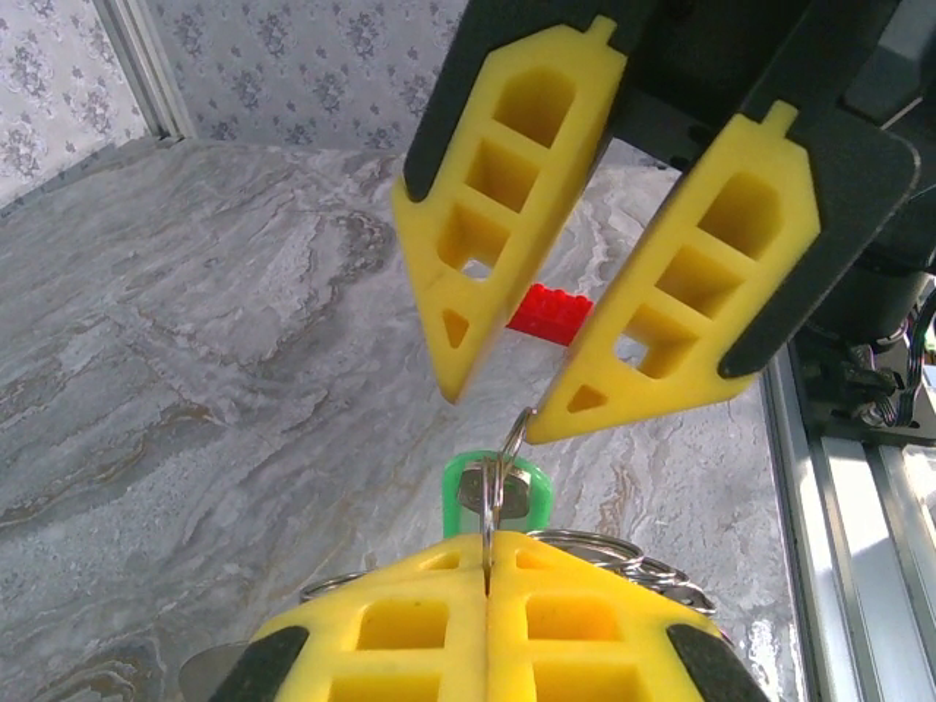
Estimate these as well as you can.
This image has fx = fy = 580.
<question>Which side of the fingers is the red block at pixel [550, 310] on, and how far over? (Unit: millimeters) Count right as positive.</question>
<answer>+47</answer>
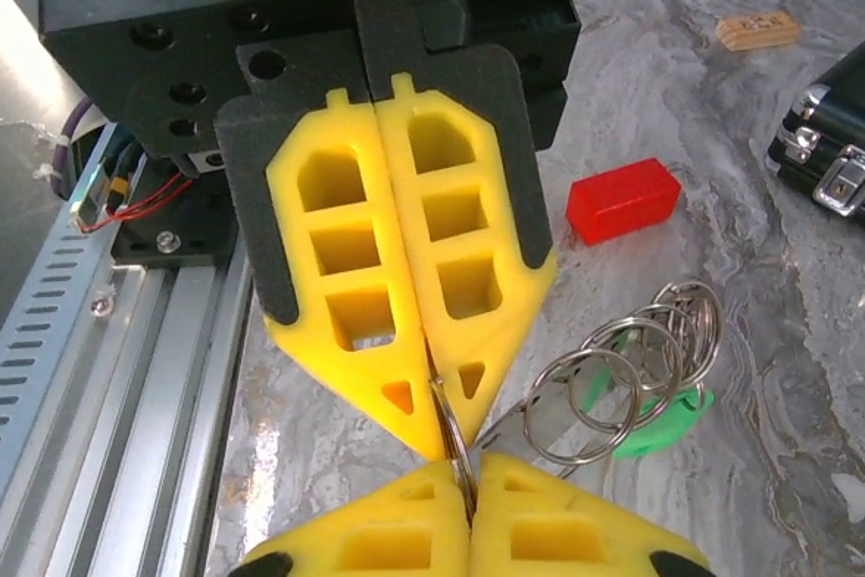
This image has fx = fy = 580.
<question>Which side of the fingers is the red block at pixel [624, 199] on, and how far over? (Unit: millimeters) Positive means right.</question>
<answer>+93</answer>
